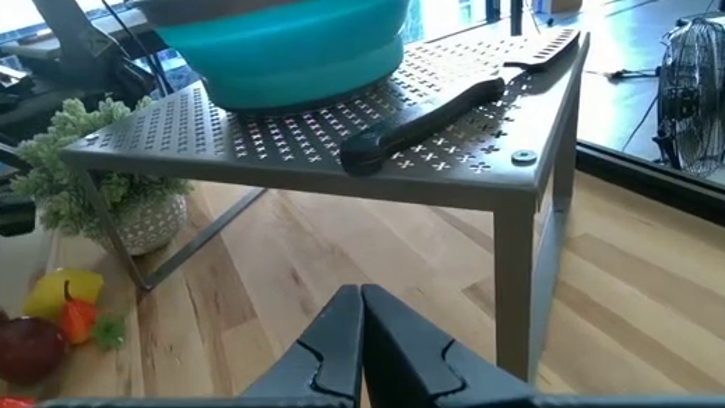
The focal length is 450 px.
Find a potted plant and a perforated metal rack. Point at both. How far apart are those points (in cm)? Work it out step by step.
Potted plant: at (144, 199), depth ≈ 39.0 cm
Perforated metal rack: at (479, 166), depth ≈ 18.2 cm
Difference in the image plane ≈ 21.7 cm
Depth difference = 39.0 - 18.2 = 20.8 cm
Distance = sqrt(difference in the image plane^2 + depth difference^2) = sqrt(21.7^2 + 20.8^2) = 30.1 cm
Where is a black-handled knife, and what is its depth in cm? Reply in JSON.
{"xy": [421, 119], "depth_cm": 21.1}
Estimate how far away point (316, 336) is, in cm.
7.6
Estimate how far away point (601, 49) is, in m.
3.197
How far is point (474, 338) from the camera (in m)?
0.280
